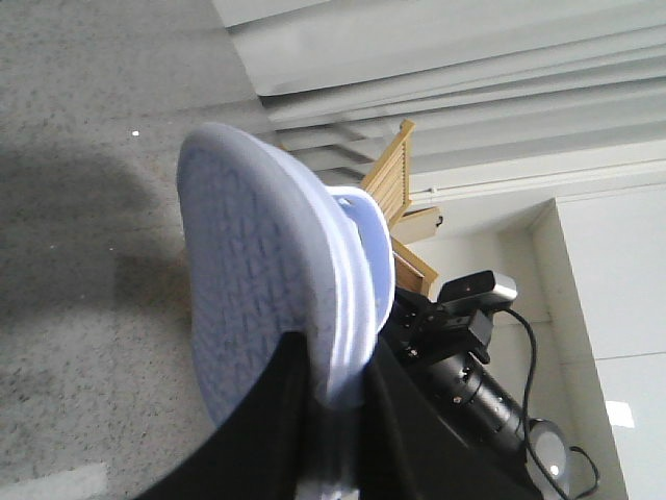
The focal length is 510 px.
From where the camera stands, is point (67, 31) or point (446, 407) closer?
point (67, 31)

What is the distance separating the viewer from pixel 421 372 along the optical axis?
1.278 ft

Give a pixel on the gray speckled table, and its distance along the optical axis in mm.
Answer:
[72,126], 334 mm

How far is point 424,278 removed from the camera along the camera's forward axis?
86.4 cm

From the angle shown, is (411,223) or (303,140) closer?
(303,140)

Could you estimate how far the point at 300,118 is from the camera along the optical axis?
1022 millimetres

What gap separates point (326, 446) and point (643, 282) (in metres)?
1.581

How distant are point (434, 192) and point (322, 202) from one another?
1.326 meters

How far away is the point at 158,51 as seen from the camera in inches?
19.22

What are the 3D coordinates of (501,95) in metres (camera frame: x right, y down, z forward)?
(0.322, -0.257, 0.992)

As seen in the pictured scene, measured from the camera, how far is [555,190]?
4.718 feet

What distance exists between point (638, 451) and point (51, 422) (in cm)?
147.8

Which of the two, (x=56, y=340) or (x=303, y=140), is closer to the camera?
(x=56, y=340)

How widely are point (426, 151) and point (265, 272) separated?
43.61 inches

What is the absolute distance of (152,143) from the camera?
17.74 inches

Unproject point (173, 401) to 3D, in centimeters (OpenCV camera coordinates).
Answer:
(-13.4, 14.4, 43.2)

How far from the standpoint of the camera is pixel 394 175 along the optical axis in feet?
3.586

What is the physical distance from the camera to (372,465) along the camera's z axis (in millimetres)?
90

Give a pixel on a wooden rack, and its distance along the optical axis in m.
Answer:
(389, 182), 1.084 m
